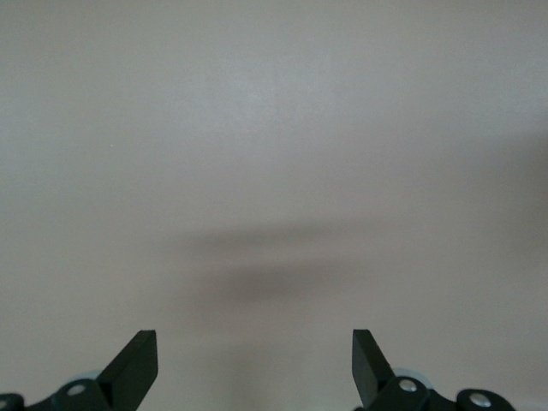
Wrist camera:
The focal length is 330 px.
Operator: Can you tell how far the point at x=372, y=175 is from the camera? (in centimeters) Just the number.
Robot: 54.2
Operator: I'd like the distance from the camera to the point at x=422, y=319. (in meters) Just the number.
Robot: 0.587
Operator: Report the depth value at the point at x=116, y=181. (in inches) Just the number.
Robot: 21.2
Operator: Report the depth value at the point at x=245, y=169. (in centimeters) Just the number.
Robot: 53.8
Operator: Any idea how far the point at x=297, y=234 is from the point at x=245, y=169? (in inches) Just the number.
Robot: 5.4
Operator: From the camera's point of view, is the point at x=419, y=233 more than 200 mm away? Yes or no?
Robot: yes
